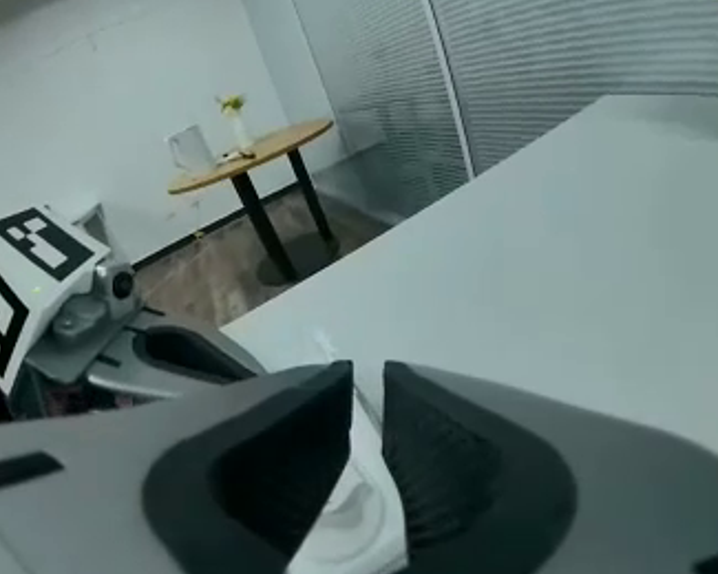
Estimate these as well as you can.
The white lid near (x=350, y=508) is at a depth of 0.6 feet.
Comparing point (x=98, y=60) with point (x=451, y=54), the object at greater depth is point (x=98, y=60).
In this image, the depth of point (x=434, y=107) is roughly 3.6 feet.
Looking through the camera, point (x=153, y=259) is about 9.9 feet away.
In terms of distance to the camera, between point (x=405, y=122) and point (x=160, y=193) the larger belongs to point (x=160, y=193).
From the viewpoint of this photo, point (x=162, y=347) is 0.7 feet away.
